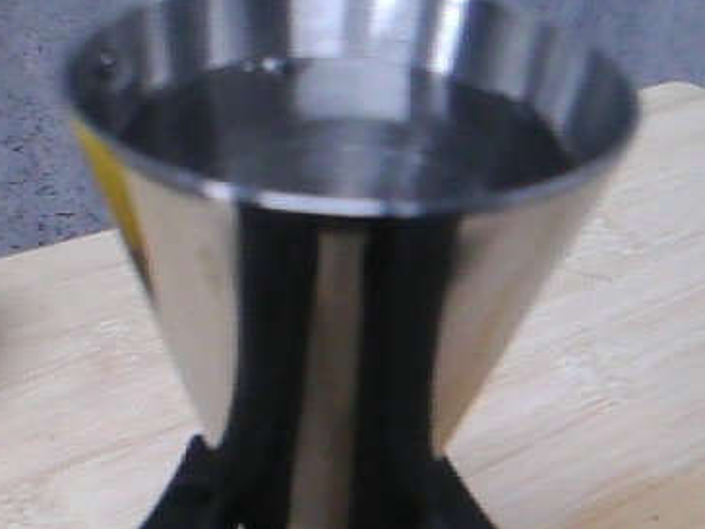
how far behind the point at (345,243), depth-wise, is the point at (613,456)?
Around 14.2 centimetres, I think.
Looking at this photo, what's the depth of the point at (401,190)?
It's 9.4 centimetres away.
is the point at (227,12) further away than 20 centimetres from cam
No.
